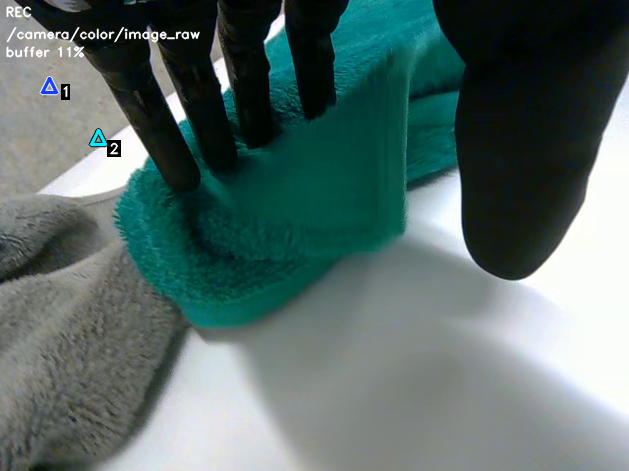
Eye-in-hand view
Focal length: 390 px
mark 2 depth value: 61.5 cm
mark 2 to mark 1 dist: 9.2 cm
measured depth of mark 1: 55.9 cm
